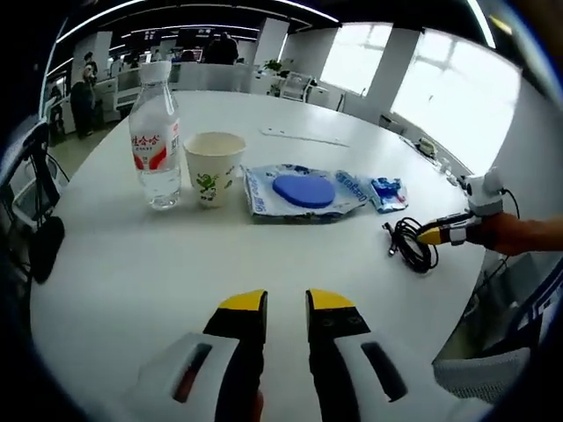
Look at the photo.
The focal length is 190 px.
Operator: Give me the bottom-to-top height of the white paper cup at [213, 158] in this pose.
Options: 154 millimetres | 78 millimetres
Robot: 78 millimetres
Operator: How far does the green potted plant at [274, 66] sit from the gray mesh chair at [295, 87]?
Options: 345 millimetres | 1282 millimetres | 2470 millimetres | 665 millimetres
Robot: 665 millimetres
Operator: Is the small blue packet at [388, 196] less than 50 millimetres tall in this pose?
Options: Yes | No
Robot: Yes
